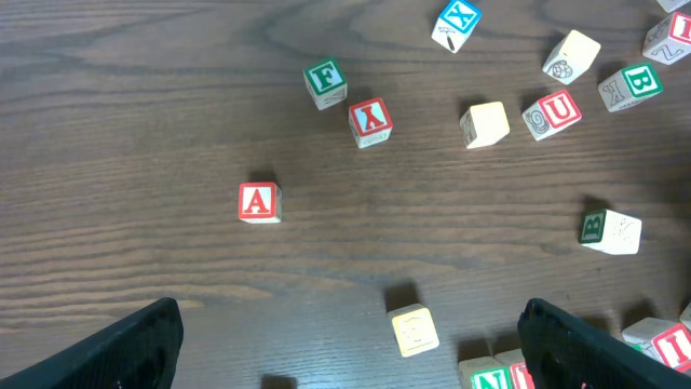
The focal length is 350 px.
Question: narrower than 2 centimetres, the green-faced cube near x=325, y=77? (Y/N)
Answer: N

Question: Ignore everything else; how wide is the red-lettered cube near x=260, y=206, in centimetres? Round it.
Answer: 3

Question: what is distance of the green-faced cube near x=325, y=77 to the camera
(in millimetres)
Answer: 308

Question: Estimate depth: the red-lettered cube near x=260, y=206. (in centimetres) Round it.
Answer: 29

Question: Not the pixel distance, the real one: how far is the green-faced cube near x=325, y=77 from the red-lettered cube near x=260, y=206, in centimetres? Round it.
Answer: 13

